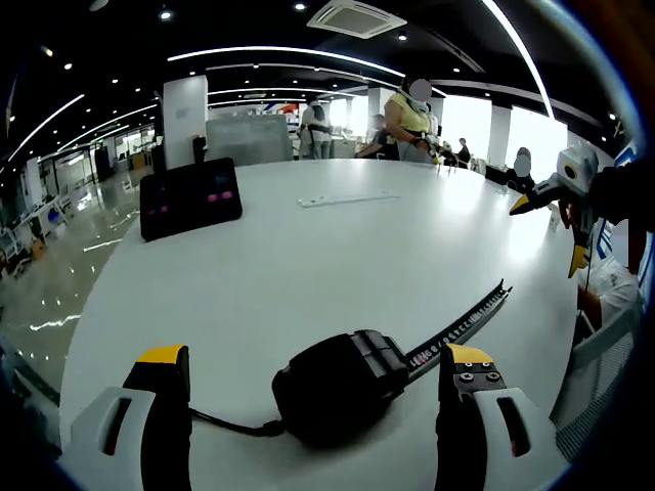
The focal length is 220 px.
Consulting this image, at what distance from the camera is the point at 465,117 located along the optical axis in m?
3.987

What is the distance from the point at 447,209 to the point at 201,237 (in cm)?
65.1

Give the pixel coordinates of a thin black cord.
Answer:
(229, 422)

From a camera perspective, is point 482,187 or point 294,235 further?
point 482,187

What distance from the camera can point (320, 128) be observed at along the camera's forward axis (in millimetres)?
2528

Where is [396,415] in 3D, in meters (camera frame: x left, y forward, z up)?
(-0.063, 0.137, -0.142)

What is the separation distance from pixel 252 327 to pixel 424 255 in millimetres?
294

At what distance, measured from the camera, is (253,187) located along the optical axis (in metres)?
0.644

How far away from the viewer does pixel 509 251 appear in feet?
1.222

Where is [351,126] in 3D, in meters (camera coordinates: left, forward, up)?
(-0.893, 5.867, 3.814)

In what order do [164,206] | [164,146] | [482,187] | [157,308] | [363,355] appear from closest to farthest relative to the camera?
[363,355], [157,308], [164,206], [482,187], [164,146]

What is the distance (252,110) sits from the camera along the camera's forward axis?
209.48 inches

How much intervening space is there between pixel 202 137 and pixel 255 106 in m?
2.408

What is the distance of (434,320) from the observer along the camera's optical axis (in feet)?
0.747

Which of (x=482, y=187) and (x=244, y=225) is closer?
(x=244, y=225)

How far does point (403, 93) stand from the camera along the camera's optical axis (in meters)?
1.190

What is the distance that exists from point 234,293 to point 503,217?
0.847m

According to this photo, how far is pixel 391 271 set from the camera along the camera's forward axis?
12.10 inches
